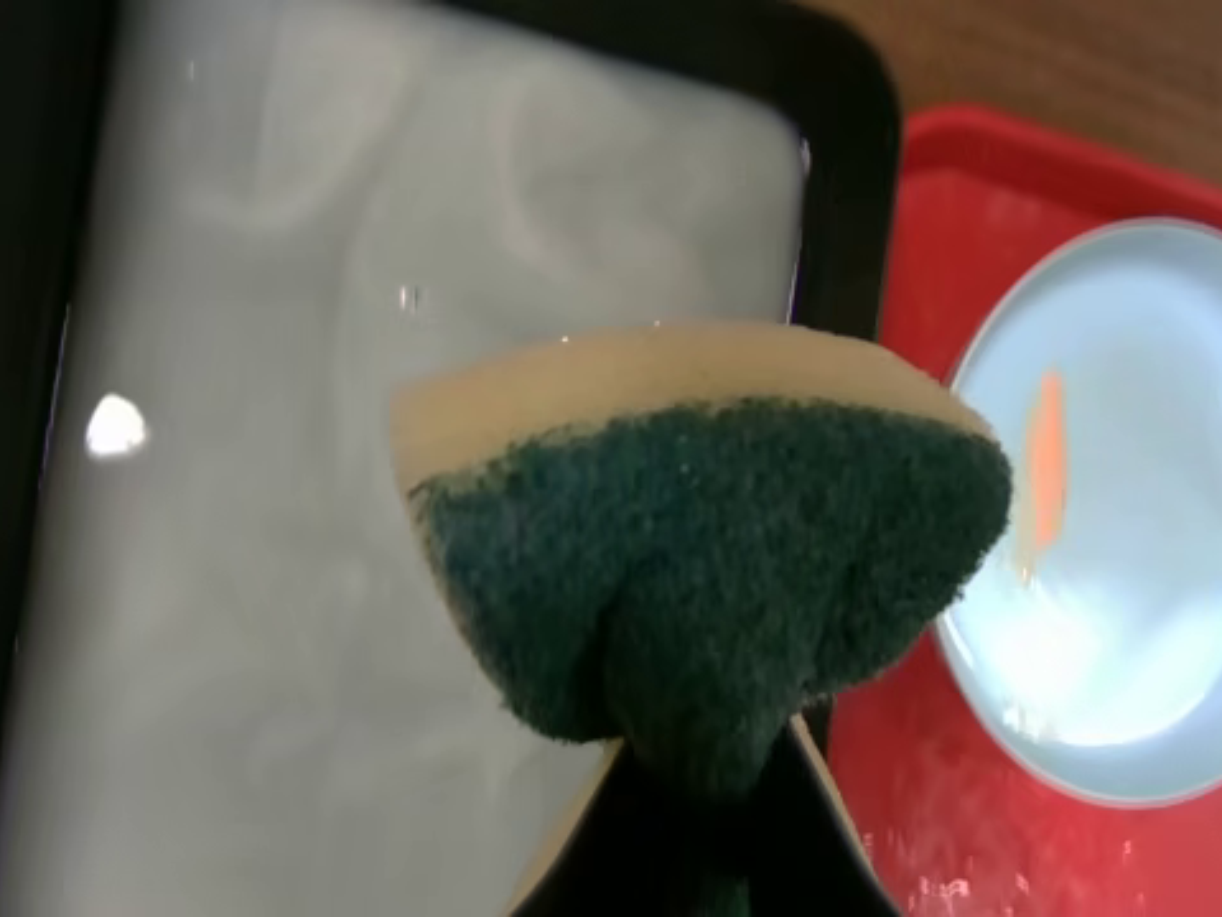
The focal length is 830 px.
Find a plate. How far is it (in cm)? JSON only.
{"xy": [1141, 625], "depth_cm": 28.3}
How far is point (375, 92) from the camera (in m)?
0.199
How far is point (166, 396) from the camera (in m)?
0.186
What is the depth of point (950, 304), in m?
0.257
